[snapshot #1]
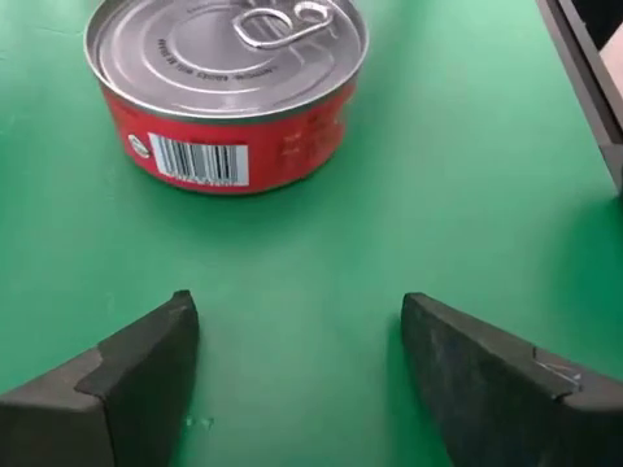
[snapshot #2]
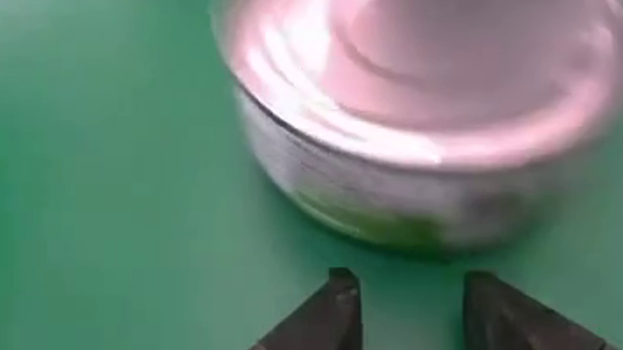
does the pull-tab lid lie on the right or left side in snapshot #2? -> right
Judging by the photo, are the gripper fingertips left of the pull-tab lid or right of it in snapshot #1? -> right
